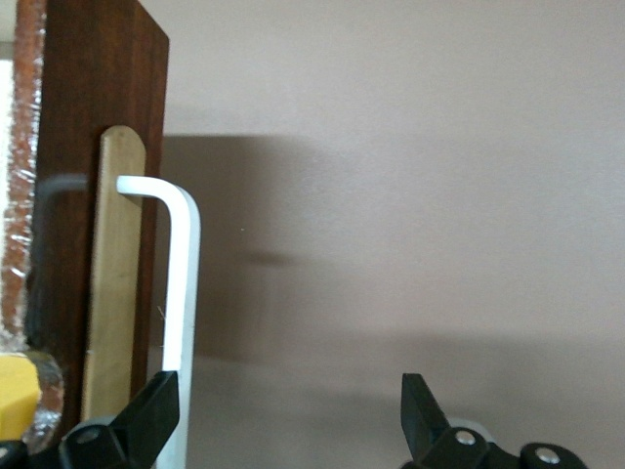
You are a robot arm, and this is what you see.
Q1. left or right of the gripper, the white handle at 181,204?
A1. left

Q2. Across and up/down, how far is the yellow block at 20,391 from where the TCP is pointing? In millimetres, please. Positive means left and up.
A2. [116, -3]

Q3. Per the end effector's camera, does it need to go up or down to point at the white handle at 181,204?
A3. up

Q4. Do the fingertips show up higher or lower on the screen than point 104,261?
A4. lower

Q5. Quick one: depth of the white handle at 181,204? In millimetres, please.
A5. 153

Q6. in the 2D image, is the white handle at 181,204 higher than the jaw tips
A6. yes

